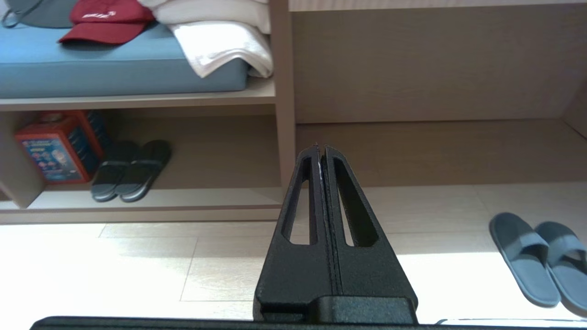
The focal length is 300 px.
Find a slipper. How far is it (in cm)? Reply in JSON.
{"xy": [523, 246], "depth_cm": 77.5}
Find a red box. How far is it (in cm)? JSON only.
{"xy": [52, 139], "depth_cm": 86.4}
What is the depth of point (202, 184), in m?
0.960
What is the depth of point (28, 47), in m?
0.661
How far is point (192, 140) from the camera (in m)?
1.132
